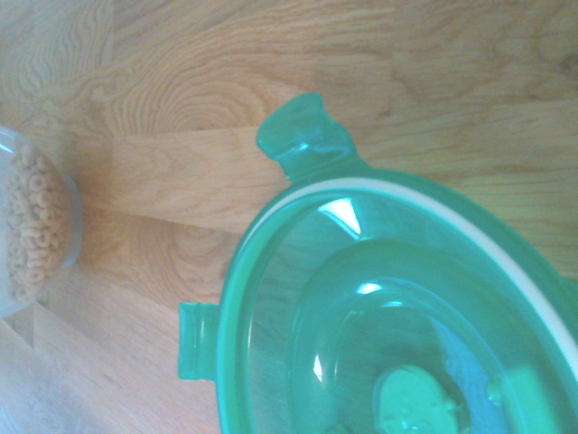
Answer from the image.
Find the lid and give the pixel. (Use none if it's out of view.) (379, 316)
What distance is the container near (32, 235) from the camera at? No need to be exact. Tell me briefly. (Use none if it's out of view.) The container near (32, 235) sits about 39 centimeters away.
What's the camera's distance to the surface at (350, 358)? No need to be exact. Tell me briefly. Somewhere near 21 centimeters.
